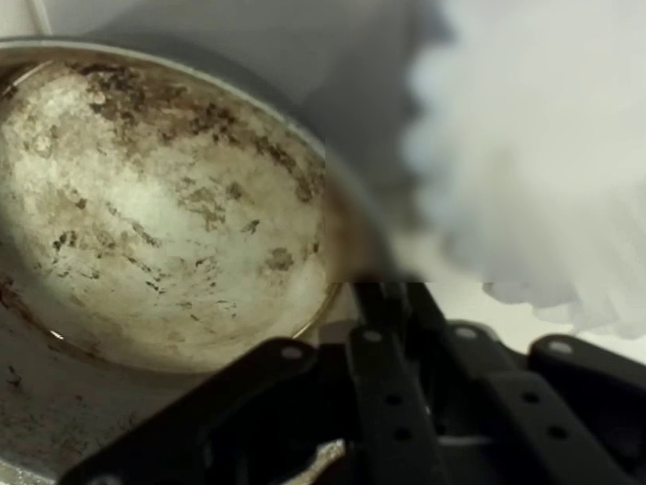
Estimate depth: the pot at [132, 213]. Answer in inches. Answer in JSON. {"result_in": 7.5}
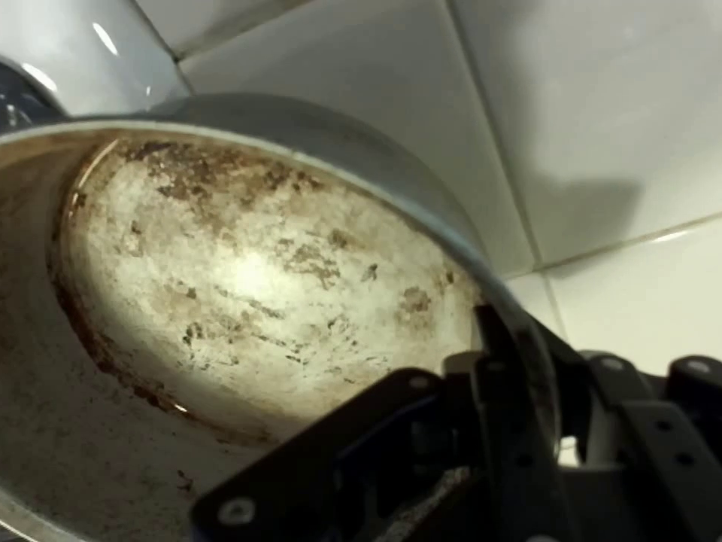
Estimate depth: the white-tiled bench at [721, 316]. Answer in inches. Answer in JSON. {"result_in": 8.1}
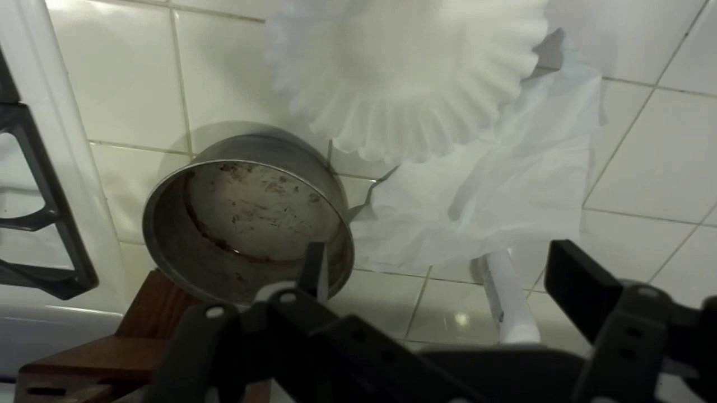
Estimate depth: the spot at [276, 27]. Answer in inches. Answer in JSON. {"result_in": 9.7}
